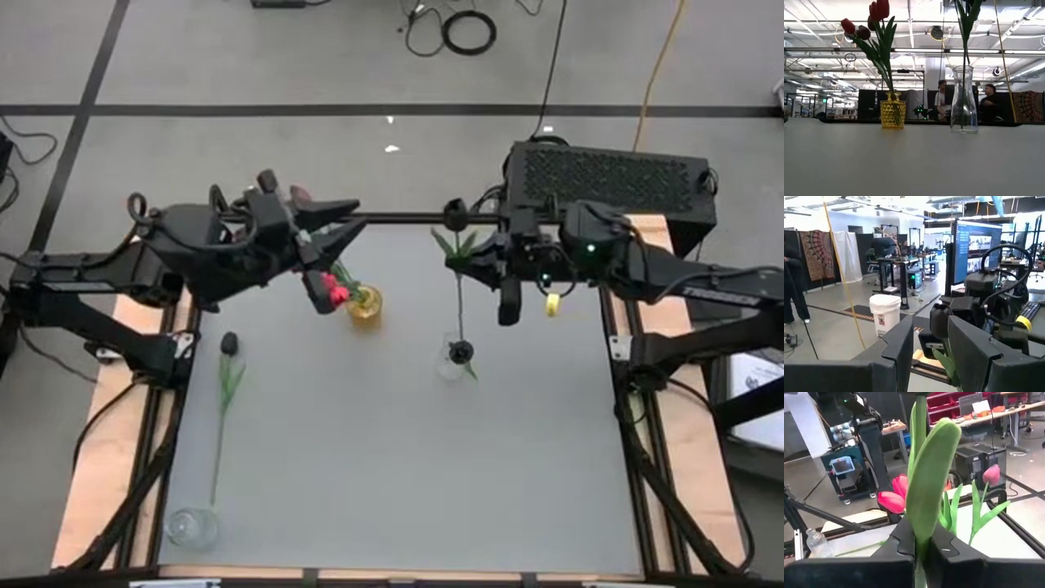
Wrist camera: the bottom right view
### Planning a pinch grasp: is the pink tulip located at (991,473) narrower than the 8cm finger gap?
Yes

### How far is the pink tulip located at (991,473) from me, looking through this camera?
Somewhere near 36.0cm.

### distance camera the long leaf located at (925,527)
Estimated at 7.7cm.

